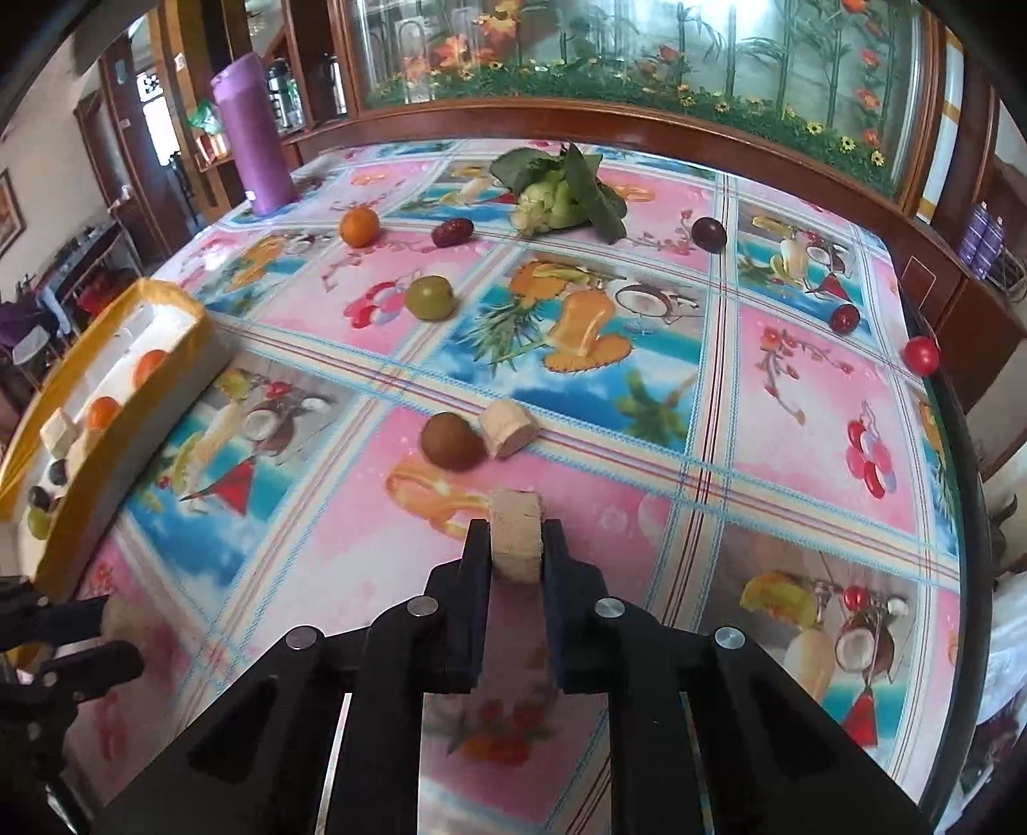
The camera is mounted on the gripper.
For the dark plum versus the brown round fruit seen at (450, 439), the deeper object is the dark plum.
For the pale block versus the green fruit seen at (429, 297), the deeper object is the green fruit.
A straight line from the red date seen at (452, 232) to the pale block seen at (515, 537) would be 21.6 centimeters long.
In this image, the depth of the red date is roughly 24.2 centimeters.
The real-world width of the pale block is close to 1.4 centimeters.
